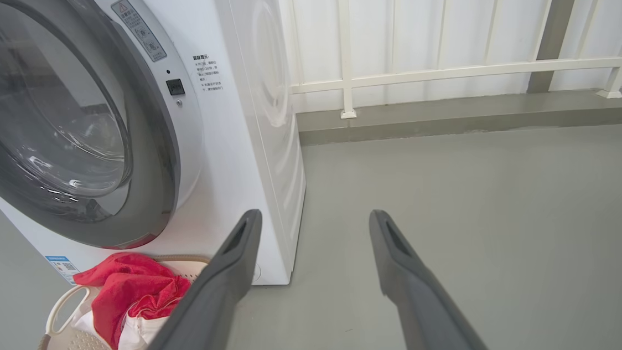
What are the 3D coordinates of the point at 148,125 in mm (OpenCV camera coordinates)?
(-247, -74, 411)

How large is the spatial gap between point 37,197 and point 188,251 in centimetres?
30.6

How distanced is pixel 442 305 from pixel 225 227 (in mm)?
521

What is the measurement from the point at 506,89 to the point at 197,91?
1.539m

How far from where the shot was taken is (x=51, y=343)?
0.440 meters

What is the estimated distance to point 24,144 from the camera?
1.623 feet

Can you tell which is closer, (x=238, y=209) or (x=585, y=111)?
(x=238, y=209)

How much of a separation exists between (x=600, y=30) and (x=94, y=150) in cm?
196.1

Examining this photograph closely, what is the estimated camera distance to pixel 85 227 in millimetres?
524

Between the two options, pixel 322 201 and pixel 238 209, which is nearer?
pixel 238 209

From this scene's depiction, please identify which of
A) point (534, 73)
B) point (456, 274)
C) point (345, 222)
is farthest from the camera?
point (534, 73)

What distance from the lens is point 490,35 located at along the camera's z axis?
121.5 cm

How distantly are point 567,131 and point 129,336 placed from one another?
1.679 meters

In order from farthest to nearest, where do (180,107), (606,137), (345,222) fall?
(606,137), (345,222), (180,107)

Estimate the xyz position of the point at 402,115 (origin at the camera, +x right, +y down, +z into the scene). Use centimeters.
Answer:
(43.7, -28.4, 133.3)

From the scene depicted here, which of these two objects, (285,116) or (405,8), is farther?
(405,8)

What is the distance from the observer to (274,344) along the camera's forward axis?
0.528 metres

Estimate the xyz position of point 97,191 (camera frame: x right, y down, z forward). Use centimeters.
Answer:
(-42.0, 3.2, 51.7)

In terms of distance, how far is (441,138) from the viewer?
1.259 metres

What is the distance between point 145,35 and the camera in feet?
1.264

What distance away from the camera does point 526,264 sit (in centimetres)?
61.3

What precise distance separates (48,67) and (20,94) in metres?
0.111

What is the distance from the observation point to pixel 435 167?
1048 millimetres
